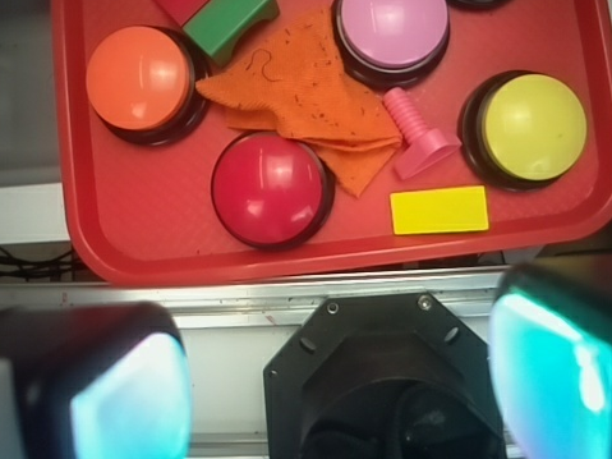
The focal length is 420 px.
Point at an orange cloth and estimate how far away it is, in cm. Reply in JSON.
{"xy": [291, 88], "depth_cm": 27.5}
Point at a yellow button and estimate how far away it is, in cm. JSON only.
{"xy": [533, 128], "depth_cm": 27.3}
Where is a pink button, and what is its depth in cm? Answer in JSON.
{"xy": [394, 7], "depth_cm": 27.2}
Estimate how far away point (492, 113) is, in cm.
27.7
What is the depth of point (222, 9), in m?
0.28
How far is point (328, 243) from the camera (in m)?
0.30
